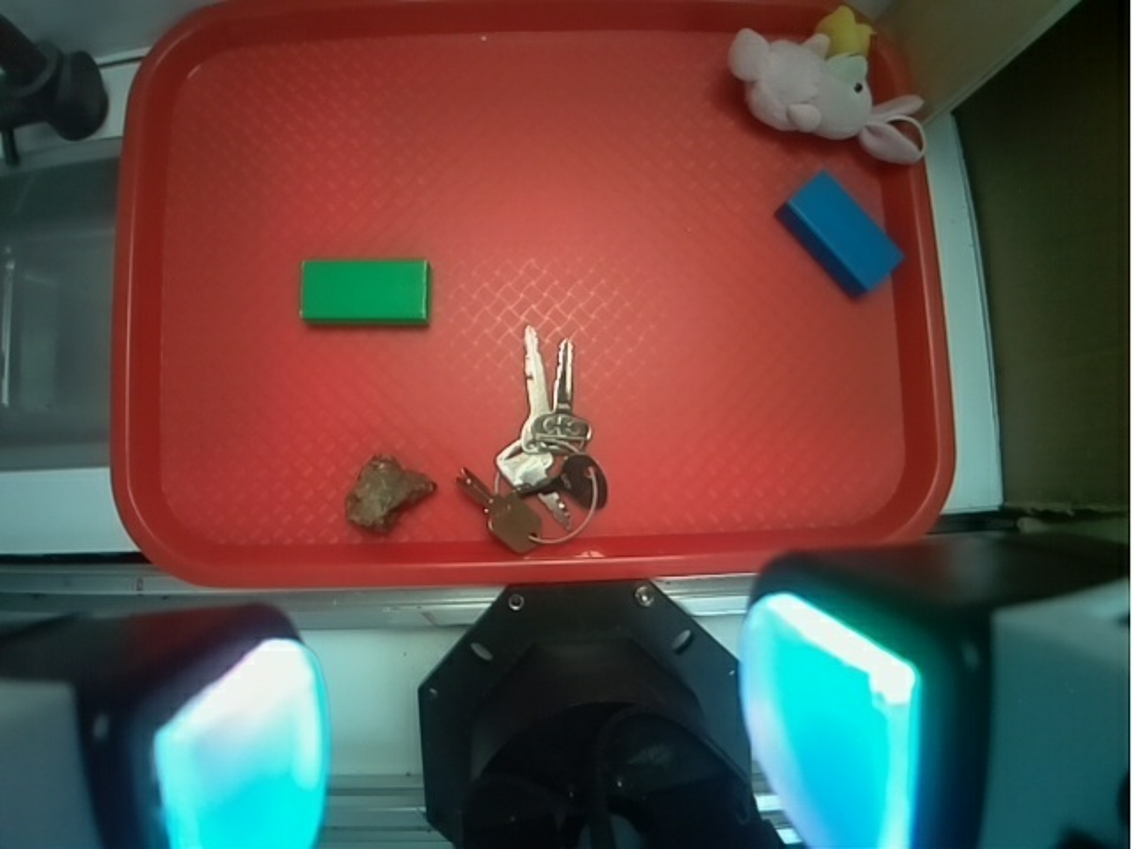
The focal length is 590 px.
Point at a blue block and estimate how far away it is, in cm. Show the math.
Location: (842, 232)
Endpoints: (798, 189), (883, 282)
Apparent size = √((883 - 798)² + (282 - 189)²) = 126 px
Real size ≈ 6.3 cm
Depth = focal length × real size / apparent size = 590 × 6.3 / 126 = 29.5 cm
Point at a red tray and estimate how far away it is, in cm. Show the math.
Location: (529, 108)
Endpoints: (115, 293), (941, 293)
Apparent size = 941 - 115 = 826 px
Real size ≈ 41.2 cm
Depth = focal length × real size / apparent size = 590 × 41.2 / 826 = 29.4 cm
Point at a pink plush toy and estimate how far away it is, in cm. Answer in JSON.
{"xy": [810, 80], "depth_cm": 26.5}
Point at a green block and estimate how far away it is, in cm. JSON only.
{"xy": [363, 292], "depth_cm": 27.5}
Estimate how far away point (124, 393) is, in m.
0.273
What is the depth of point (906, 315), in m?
0.287
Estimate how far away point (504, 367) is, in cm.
28.8
